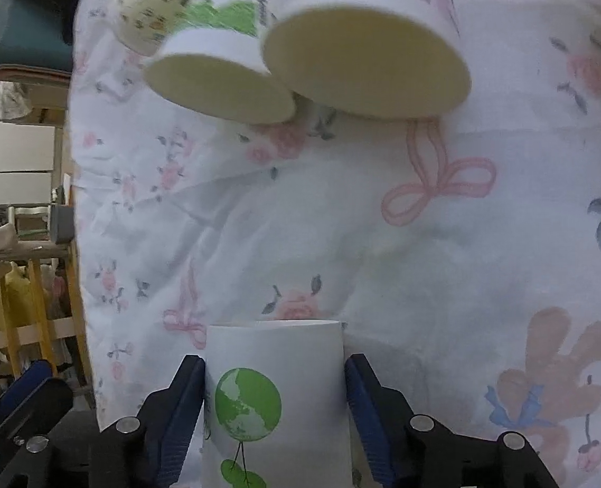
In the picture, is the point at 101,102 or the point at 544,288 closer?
the point at 544,288

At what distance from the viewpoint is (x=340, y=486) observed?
0.300 feet

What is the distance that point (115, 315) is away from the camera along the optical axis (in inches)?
9.83

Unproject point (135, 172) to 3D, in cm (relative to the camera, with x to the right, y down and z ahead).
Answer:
(-13.2, -6.2, 23.8)

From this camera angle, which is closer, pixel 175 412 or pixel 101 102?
pixel 175 412

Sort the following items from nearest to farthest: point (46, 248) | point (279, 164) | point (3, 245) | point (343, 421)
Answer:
point (343, 421) → point (279, 164) → point (3, 245) → point (46, 248)

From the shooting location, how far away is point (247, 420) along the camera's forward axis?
9.0 cm

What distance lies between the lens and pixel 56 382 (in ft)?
0.353

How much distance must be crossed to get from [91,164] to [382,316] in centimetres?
30.9

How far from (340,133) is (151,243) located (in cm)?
15.7

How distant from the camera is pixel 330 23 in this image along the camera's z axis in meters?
0.073

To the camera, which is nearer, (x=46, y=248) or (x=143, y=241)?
(x=143, y=241)

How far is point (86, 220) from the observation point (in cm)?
27.6

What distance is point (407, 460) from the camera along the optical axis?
0.205 feet

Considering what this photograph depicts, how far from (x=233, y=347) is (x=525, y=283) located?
0.106 m

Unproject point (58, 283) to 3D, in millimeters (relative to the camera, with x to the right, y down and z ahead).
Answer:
(-1486, 205, 1593)

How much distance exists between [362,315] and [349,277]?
1.7 cm

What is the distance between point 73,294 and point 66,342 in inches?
20.81

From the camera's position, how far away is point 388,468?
6.2 cm

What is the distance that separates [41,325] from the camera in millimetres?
1158

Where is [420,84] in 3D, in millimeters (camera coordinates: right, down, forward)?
(39, -52, 91)

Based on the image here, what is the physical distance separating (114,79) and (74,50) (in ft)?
0.660

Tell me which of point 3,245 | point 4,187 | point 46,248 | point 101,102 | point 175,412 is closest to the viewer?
point 175,412
